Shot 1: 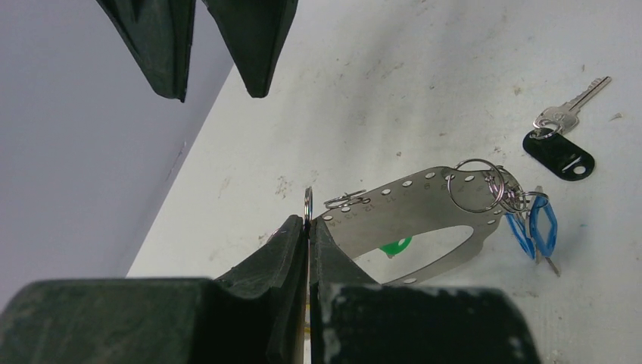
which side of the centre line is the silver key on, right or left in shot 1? right
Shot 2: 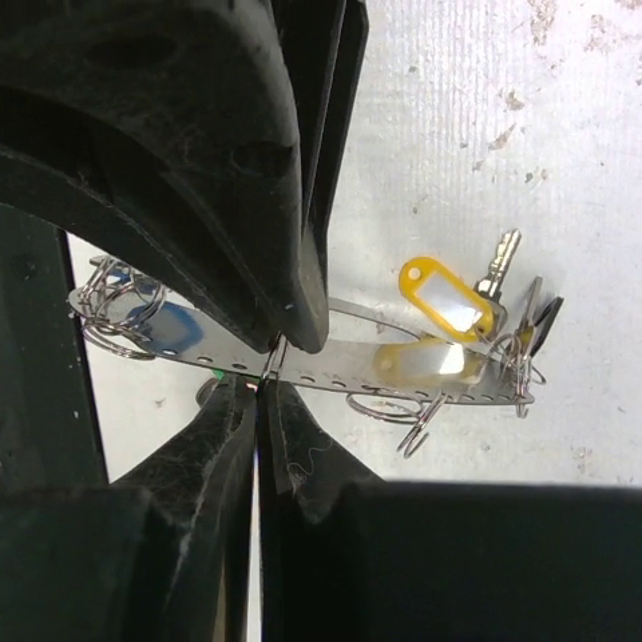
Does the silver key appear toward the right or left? right
